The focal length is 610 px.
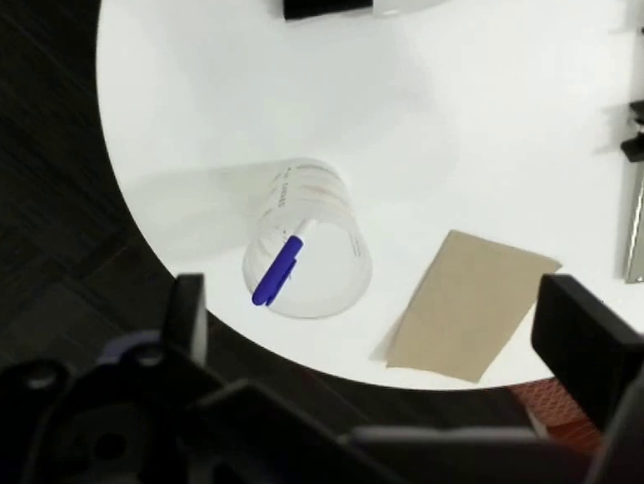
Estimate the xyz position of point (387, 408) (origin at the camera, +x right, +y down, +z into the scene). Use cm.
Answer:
(17.2, 44.6, 168.4)

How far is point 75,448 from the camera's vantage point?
0.353ft

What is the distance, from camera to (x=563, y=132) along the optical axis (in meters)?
0.501

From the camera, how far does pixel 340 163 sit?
0.509m

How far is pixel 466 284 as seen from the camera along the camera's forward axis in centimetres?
58.2

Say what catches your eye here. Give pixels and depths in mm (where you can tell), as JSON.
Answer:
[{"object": "desk", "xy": [464, 134], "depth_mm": 499}, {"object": "brown paper", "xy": [472, 310], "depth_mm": 598}, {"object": "blue pen", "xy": [279, 270], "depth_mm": 434}, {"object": "clear cup", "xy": [322, 200]}]

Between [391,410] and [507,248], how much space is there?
1212 millimetres

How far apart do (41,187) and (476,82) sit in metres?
1.097

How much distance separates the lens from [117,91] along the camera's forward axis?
0.463 m

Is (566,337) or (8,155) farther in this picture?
(8,155)

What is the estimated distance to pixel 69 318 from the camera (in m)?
1.503

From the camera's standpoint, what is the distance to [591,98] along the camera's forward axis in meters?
0.487

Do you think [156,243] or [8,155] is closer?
[156,243]

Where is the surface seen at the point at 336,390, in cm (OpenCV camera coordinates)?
(3.6, 39.3, 164.1)

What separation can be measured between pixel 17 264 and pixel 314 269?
3.929 feet

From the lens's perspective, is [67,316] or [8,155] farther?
[67,316]

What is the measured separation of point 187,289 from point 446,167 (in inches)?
15.84

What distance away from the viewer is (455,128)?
49.6 cm
